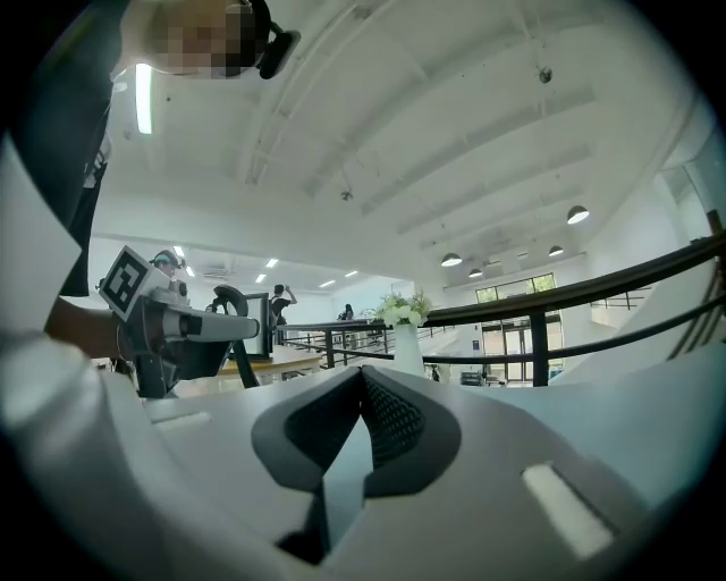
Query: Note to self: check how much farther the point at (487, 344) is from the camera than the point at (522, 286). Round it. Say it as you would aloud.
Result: three feet
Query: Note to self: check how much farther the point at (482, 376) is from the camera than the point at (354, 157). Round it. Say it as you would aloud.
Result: nine feet
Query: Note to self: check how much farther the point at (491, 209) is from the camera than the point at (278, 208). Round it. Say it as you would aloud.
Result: three feet
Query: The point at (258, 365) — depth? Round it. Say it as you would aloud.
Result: three feet
